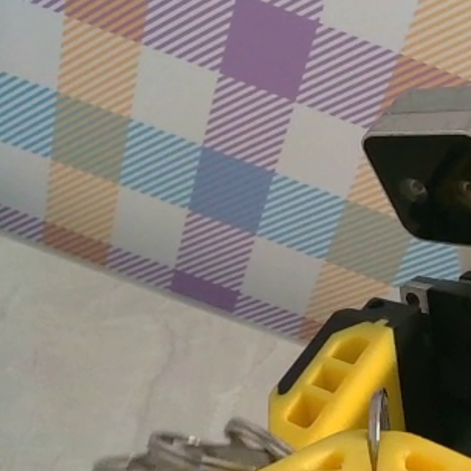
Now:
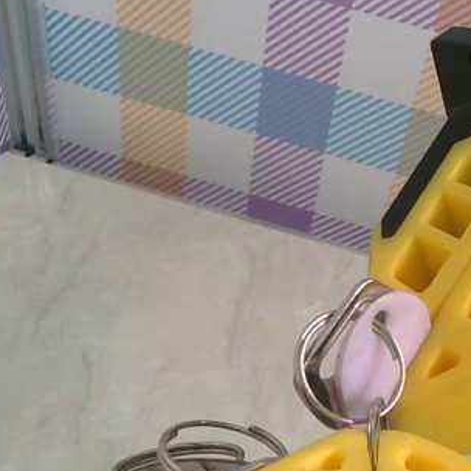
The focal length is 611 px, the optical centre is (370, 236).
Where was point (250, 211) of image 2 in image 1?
[173, 286]
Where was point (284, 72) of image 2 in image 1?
[223, 153]
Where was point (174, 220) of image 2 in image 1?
[92, 292]
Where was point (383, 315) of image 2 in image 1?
moved
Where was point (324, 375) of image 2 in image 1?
moved
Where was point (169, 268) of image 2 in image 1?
[82, 343]
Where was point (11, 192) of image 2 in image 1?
out of view
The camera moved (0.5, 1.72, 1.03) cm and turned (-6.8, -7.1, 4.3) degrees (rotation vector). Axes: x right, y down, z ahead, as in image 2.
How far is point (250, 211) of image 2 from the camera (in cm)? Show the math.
Same point in image 1: (173, 286)
Lens distortion: small
Corrected for the turn = (173, 286) rotated by (6.8, 7.1, -4.3) degrees = (256, 224)
Disparity in y = 224 − 211 = 13 px
Pixels from centre = 224 − 236 = -12 px
Depth = (focal length × move down − pixels from centre × move ahead) ÷ disparity = (611 × 1.72 − (-12) × 1.03) ÷ 13 = (1050.92 − (-12.36)) ÷ 13 = 1063.28 ÷ 13 = 81.8 cm
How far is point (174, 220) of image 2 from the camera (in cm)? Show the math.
Same point in image 1: (92, 292)
Lens distortion: small
Corrected for the turn = (92, 292) rotated by (6.8, 7.1, -4.3) degrees = (182, 235)
Disparity in y = 235 − 220 = 15 px
Pixels from centre = 235 − 236 = -1 px
Depth = (focal length × move down − pixels from centre × move ahead) ÷ disparity = (611 × 1.72 − (-1) × 1.03) ÷ 15 = (1050.92 − (-1.03)) ÷ 15 = 1051.95 ÷ 15 = 70.1 cm
